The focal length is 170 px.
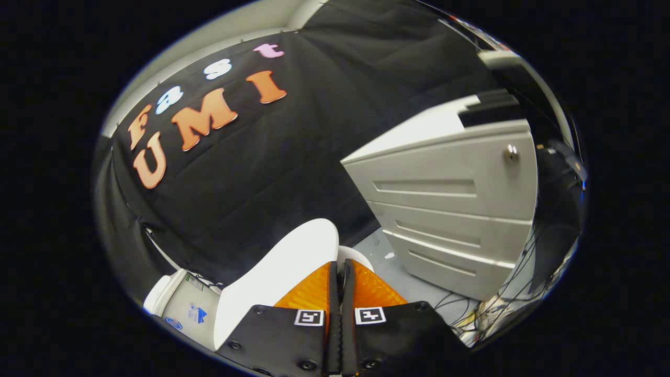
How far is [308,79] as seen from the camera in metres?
0.900

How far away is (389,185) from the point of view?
0.346 metres

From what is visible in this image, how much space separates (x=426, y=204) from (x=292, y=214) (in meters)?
0.916

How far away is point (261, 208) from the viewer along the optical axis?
0.972 meters

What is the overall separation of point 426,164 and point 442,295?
2.019ft

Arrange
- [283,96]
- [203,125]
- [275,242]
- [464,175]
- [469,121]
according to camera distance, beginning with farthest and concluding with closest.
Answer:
[275,242] > [283,96] > [203,125] > [464,175] > [469,121]

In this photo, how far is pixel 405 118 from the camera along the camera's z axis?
3.461 feet

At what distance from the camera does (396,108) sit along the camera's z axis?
1028mm

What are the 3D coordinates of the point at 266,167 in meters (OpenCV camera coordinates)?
(-0.434, -0.191, 0.932)

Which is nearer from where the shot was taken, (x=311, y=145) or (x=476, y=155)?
(x=476, y=155)

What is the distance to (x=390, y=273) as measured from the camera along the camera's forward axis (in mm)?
749

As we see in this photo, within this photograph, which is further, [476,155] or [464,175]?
[464,175]

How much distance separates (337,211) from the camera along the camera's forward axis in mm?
1188

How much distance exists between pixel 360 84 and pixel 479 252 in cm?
131.3

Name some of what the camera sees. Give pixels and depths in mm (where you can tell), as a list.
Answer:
- white drawer cabinet [455,209]: 222 mm
- white toilet tank [181,306]
- white toilet lid [282,267]

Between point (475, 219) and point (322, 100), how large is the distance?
114.4cm

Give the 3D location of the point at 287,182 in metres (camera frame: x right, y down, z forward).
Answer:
(-0.325, -0.091, 1.006)

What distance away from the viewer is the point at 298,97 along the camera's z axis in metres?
0.911
